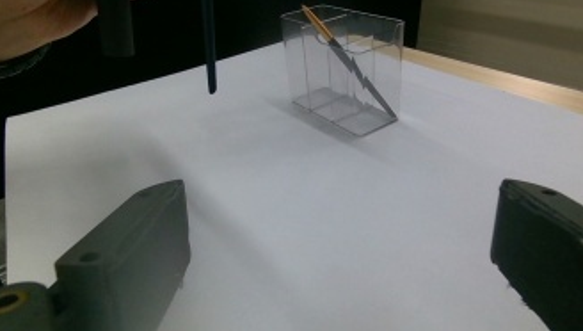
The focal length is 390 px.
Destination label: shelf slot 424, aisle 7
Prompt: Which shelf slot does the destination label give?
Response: Shelf slot 424

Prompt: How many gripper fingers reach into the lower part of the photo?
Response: Two gripper fingers reach into the lower part of the photo.

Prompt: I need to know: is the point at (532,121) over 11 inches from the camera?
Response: yes

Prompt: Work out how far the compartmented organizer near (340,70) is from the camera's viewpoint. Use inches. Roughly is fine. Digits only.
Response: 14

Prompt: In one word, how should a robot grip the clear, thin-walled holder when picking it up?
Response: Gently

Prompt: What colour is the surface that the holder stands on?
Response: The surface is white.

